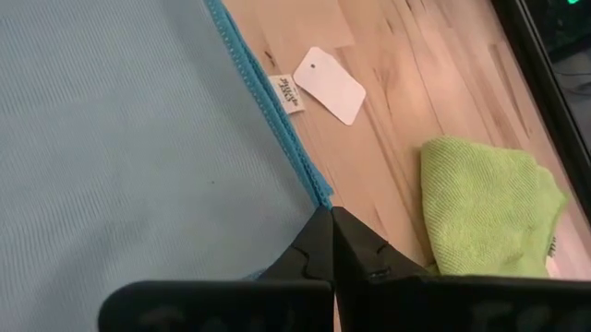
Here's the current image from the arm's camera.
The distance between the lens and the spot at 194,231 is 0.137 m.
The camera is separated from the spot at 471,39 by 0.293 m.
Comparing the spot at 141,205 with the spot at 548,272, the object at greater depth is the spot at 548,272.
